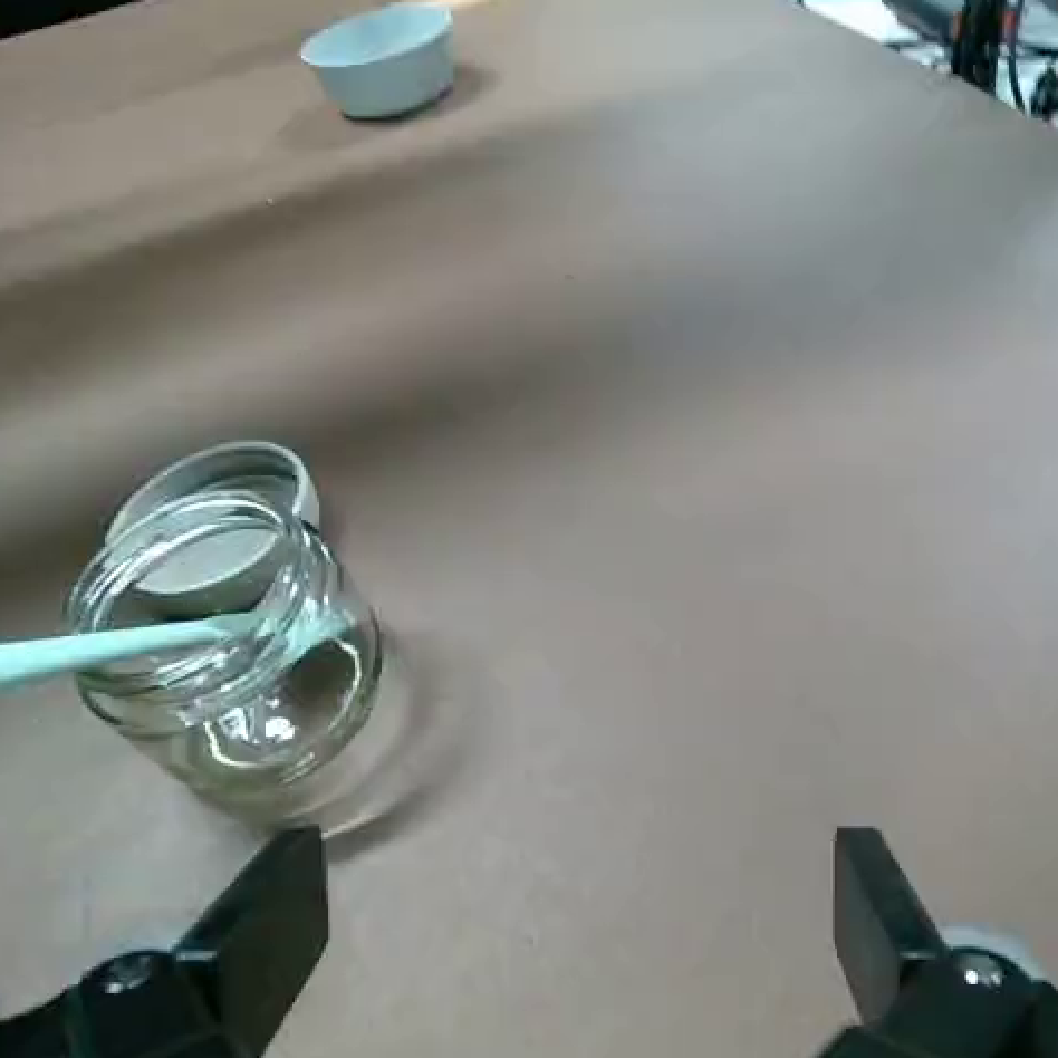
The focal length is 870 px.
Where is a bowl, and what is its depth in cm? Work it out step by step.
Location: (380, 61)
Endpoints: (304, 61), (451, 61)
Apparent size = 451 − 304 = 147 px
Physical size ≈ 10.8 cm
Distance from the camera = focal length × physical size ÷ apparent size = 870 × 10.8 ÷ 147 = 63.9 cm
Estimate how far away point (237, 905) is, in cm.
11.3
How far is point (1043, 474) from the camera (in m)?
0.325
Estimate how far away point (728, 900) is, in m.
0.242
